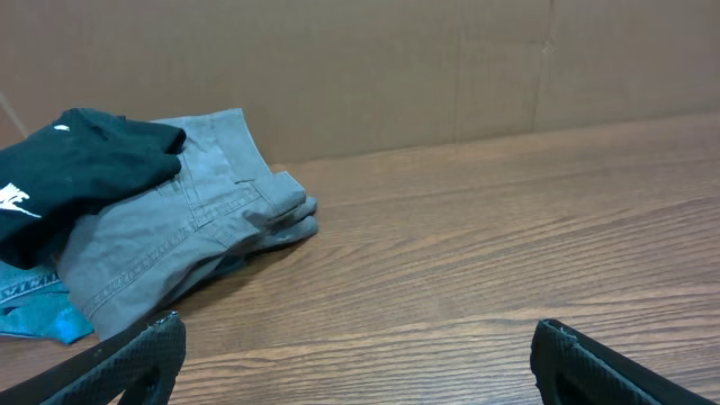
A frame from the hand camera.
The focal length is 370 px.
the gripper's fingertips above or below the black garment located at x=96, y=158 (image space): Below
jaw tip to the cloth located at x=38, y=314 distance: 370 mm
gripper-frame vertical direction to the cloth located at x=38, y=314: Down
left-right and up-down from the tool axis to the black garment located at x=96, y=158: Left by 239 mm; down by 35 mm
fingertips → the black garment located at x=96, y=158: 340 mm
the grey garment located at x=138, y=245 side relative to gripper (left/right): Left
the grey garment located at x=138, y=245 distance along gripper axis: 190 mm
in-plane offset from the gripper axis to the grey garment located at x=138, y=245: Left by 188 mm; down by 96 mm
